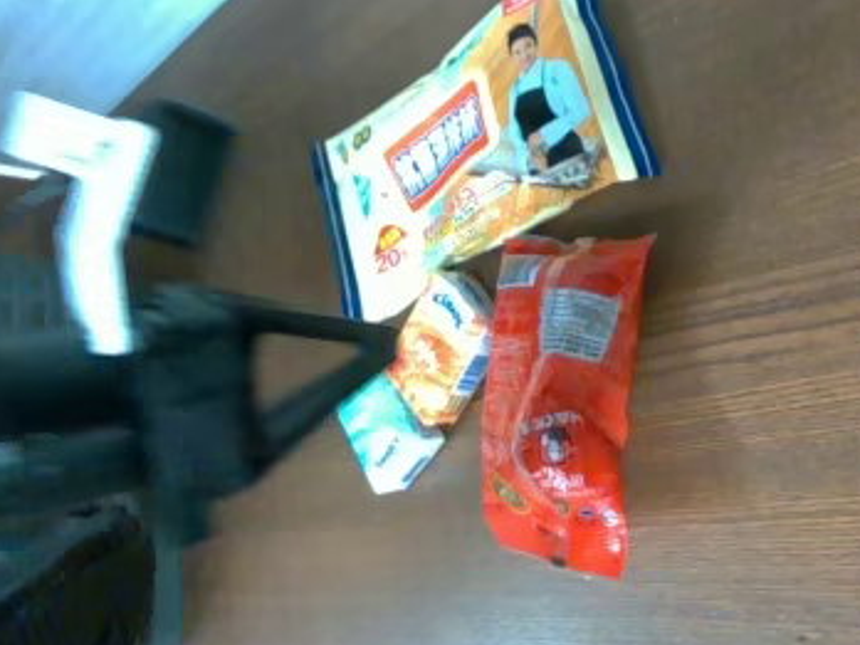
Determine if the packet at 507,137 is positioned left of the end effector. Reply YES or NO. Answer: YES
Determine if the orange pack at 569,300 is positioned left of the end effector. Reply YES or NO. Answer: NO
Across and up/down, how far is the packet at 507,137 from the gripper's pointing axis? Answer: 1.5 cm left, 4.3 cm down
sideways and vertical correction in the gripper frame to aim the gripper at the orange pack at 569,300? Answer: 1.6 cm right, 9.8 cm down
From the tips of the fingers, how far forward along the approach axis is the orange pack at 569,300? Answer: approx. 25.9 cm
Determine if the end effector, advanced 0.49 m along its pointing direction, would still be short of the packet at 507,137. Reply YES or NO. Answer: NO
